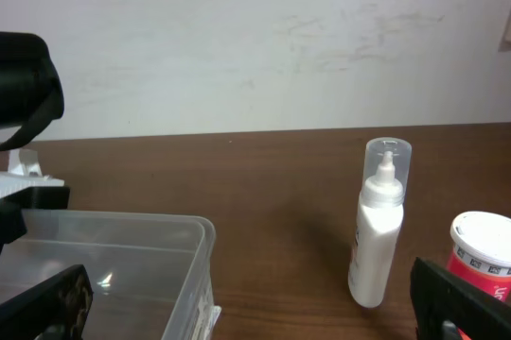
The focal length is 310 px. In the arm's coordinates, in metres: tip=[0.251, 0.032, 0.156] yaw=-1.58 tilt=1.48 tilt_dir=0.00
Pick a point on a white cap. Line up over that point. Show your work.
White cap: at (491, 236)
Spot straight below the gripper: below the picture
Gap right in the picture ≈ 0.149 m
Gap up in the picture ≈ 0.076 m
Picture right, in the arm's axes = (cos(yaw), sin(yaw)) = (cos(-1.58), sin(-1.58)) = (-0.009, -1.000)
Picture up, in the arm's axes = (-sin(yaw), cos(yaw)) = (1.000, -0.009)
Move = gap right × picture right + gap up × picture up = 0.149 × (-0.009, -1.000) + 0.076 × (1.000, -0.009) = (0.075, -0.150) m
New position = tip + move = (0.251, 0.032) + (0.075, -0.150) = (0.326, -0.118) m
Distance to move = √(0.075² + (-0.150)²) = 0.168 m
Already lined up (within 0.02 m)? 0.168 ≥ 0.02, so no
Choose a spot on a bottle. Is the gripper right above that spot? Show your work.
Bottle: at (379, 216)
Spot straight below the gripper: below the picture
Gap right in the picture ≈ 0.096 m
Gap up in the picture ≈ 0.111 m
Picture right, in the arm's axes = (cos(yaw), sin(yaw)) = (cos(-1.58), sin(-1.58)) = (-0.009, -1.000)
Picture up, in the arm's axes = (-sin(yaw), cos(yaw)) = (1.000, -0.009)
Move = gap right × picture right + gap up × picture up = 0.096 × (-0.009, -1.000) + 0.111 × (1.000, -0.009) = (0.110, -0.097) m
New position = tip + move = (0.251, 0.032) + (0.110, -0.097) = (0.361, -0.065) m
Distance to move = √(0.110² + (-0.097)²) = 0.147 m
Lined up (within 0.02 m)? 0.147 ≥ 0.02, so no
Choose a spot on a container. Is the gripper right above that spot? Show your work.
Container: at (132, 310)
Spot straight below the gripper: below the picture
Gap right in the picture ≈ -0.115 m
Gap up in the picture ≈ 0.117 m
Picture right, in the arm's axes = (cos(yaw), sin(yaw)) = (cos(-1.58), sin(-1.58)) = (-0.009, -1.000)
Picture up, in the arm's axes = (-sin(yaw), cos(yaw)) = (1.000, -0.009)
Move = gap right × picture right + gap up × picture up = -0.115 × (-0.009, -1.000) + 0.117 × (1.000, -0.009) = (0.118, 0.114) m
New position = tip + move = (0.251, 0.032) + (0.118, 0.114) = (0.369, 0.146) m
Distance to move = √(0.118² + 0.114²) = 0.164 m
Lined up (within 0.02 m)? 0.164 ≥ 0.02, so no
